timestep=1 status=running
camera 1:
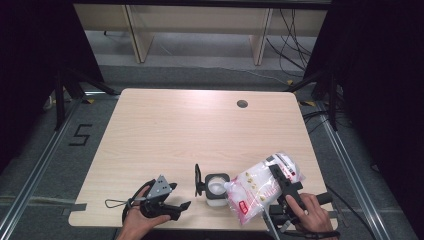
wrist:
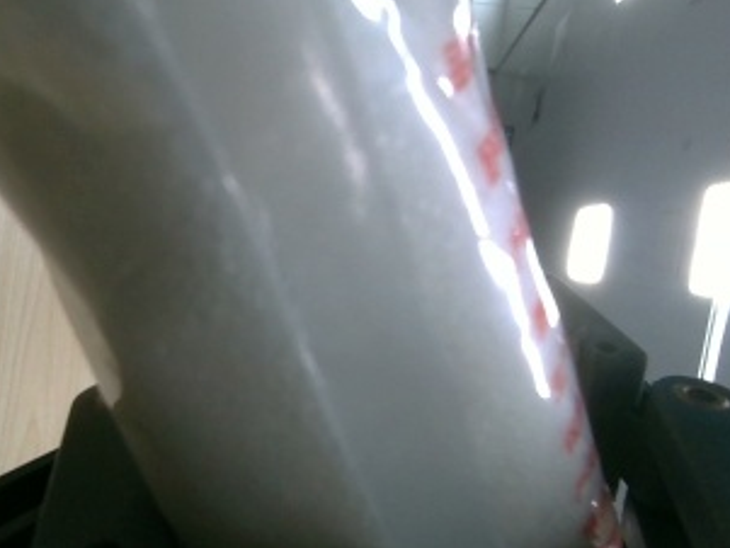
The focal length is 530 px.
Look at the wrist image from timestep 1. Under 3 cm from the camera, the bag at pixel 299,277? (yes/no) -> No
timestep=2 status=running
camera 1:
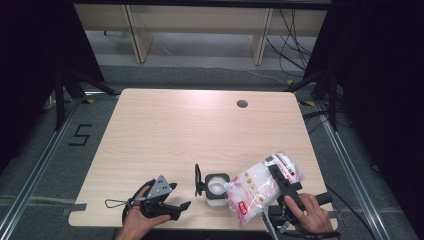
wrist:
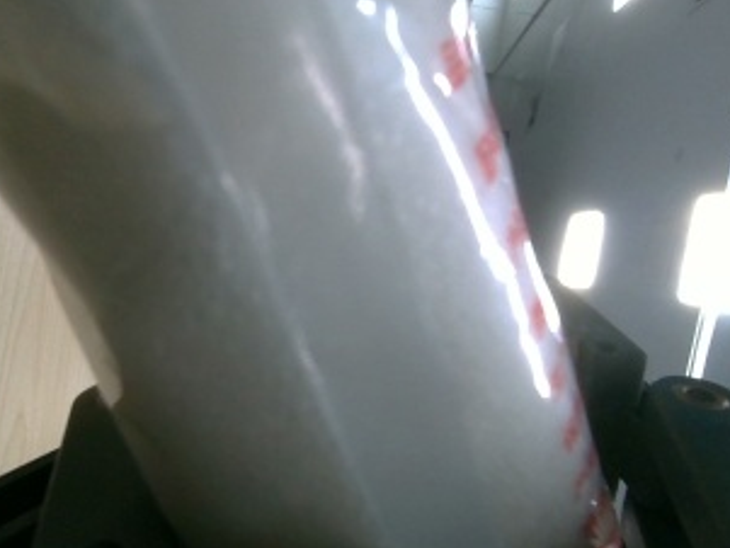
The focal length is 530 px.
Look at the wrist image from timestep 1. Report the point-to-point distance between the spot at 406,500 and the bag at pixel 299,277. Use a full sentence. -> The distance separating the spot at 406,500 and the bag at pixel 299,277 is roughly 2.7 cm.
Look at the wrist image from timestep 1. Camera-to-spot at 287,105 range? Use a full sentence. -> The estimated depth of the spot at 287,105 from the camera is 4.3 cm.
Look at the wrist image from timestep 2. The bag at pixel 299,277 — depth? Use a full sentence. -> The bag at pixel 299,277 lies at roughly 5.0 cm from the camera.
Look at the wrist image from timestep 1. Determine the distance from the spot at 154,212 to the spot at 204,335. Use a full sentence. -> A string stretched from the spot at 154,212 to the spot at 204,335 would measure 1.2 cm.
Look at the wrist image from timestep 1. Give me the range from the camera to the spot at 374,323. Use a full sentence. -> The camera sees the spot at 374,323 at a depth of 5.1 cm.
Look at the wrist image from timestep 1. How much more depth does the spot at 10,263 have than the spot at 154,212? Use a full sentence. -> With the spot at 154,212 set to zero depth, the spot at 10,263 sits at 19.1 cm.
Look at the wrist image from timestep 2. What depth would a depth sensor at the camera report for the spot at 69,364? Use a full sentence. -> The camera's distance to the spot at 69,364 comes out to 32.4 cm.
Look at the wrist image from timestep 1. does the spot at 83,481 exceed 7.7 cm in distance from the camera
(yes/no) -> No
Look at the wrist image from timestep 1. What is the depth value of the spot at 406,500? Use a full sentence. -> The estimated depth of the spot at 406,500 from the camera is 5.6 cm.
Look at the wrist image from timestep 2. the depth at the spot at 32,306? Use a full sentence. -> The image puts the spot at 32,306 at a depth of 27.7 cm.
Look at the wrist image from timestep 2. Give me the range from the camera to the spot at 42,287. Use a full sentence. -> From where the picture was taken, the spot at 42,287 is about 28.1 cm away.
